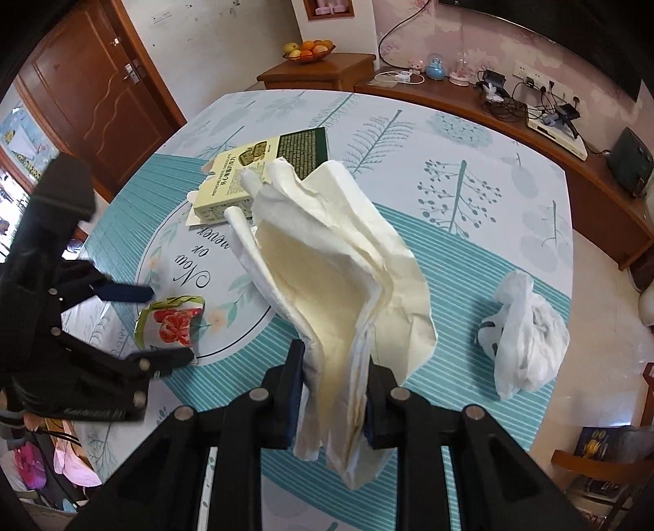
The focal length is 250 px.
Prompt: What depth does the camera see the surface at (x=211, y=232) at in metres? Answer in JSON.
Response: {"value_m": 0.228}

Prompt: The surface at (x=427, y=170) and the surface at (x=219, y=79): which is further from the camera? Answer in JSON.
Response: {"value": "surface at (x=219, y=79)"}

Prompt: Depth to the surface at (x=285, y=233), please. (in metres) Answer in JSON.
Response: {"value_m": 0.100}

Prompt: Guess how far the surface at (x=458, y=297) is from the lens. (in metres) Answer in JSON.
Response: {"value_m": 0.163}

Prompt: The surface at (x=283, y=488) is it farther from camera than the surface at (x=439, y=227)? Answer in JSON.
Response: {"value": false}

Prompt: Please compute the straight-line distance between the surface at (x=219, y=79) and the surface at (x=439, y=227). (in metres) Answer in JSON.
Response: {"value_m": 2.474}

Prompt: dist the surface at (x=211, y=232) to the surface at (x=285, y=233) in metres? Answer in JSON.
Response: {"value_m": 0.165}

